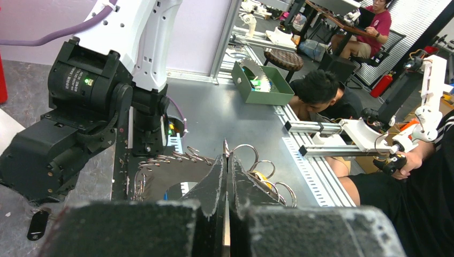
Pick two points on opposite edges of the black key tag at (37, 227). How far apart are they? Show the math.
Actual span ≈ 5.0 cm
Endpoints: (34, 240), (42, 209)
Apparent span = √((42 − 34)² + (240 − 209)²) = 32 px
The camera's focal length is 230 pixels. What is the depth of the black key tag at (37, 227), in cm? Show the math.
Depth = focal length × actual span / apparent span = 230 × 5.0 / 32 = 35.9 cm
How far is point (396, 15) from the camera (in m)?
3.596
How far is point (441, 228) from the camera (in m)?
0.680
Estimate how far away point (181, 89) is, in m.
0.788
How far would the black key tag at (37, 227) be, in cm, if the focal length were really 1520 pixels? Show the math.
Depth = focal length × actual span / apparent span = 1520 × 5.0 / 32 = 237.5 cm
